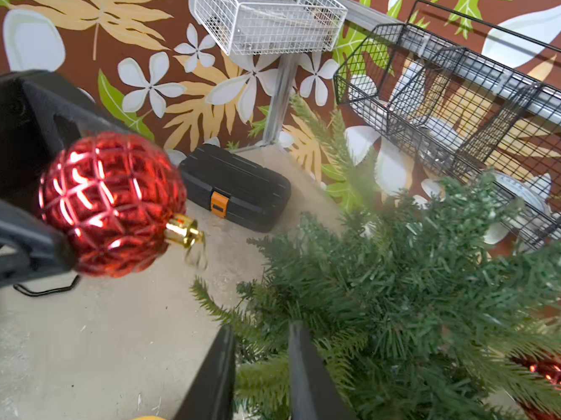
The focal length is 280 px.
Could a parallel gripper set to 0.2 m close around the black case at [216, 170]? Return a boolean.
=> True
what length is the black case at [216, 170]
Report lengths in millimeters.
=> It comes to about 243 mm.
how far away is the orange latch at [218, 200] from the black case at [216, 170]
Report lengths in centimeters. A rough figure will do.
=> About 7 cm apart.
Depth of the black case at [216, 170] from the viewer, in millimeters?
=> Approximately 632 mm.
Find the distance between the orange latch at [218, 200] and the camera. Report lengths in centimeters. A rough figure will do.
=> Roughly 59 cm from the viewpoint.
